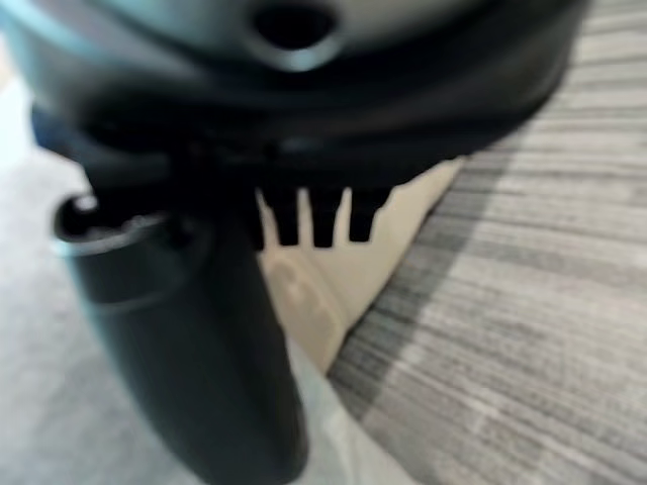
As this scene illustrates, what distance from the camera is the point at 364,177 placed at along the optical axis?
0.222 feet

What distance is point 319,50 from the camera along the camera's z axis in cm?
4.2

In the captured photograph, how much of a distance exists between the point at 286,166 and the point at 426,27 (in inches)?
1.28

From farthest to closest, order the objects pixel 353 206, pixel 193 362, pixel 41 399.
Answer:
pixel 41 399
pixel 353 206
pixel 193 362

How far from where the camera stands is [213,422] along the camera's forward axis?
6.8 centimetres

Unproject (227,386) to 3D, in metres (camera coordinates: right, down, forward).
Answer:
(-0.021, 0.029, 0.066)

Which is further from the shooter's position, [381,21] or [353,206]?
[353,206]

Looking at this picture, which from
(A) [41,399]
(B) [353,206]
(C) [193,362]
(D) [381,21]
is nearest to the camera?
(D) [381,21]

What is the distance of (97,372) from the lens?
14.6cm

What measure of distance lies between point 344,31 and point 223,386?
0.068 metres

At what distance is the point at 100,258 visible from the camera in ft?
0.159

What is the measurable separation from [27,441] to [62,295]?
6.6 cm

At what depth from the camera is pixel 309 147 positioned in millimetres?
55

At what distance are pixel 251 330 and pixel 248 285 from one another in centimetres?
1.0

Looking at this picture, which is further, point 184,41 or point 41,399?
point 41,399

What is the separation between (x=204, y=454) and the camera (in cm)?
7.2

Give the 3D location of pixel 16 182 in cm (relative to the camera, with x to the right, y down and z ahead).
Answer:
(-15.0, -3.5, 14.8)

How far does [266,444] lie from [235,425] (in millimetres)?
12

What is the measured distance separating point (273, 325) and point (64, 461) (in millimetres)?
150

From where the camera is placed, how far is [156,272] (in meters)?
0.052

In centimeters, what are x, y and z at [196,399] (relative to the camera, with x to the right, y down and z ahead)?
(-2.7, 3.1, 6.5)

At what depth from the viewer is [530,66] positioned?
0.153ft
